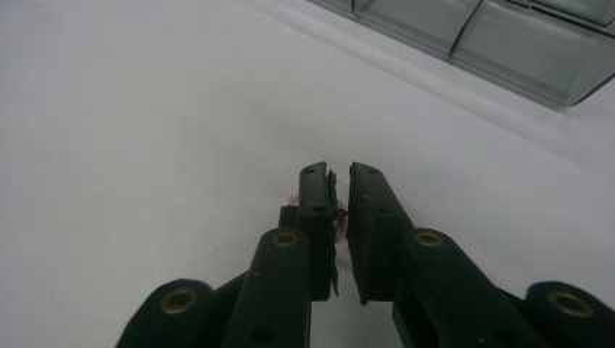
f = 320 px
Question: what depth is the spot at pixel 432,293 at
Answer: 55 millimeters

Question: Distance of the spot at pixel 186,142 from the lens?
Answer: 155 millimeters

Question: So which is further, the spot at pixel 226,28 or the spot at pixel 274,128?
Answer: The spot at pixel 226,28

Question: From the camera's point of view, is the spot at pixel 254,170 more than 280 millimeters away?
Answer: No

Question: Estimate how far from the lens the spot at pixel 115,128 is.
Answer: 159 millimeters

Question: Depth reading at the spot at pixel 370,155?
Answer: 149 millimeters

